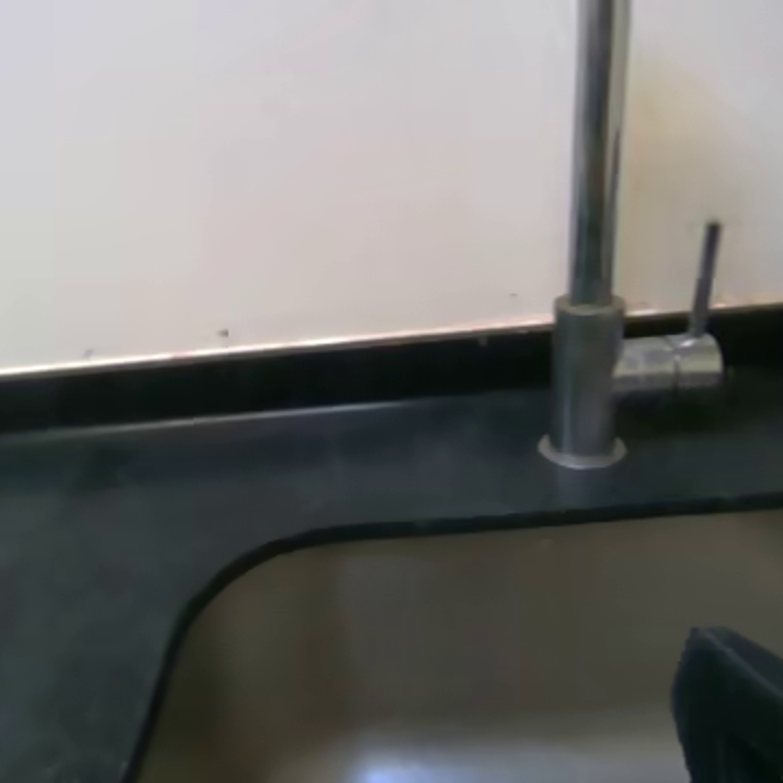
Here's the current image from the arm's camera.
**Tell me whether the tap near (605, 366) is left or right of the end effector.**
Right

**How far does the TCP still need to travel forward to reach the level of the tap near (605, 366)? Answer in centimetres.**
About 29.2 centimetres

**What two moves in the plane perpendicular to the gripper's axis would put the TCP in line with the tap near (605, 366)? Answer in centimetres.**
Right by 14.8 centimetres, down by 9.6 centimetres

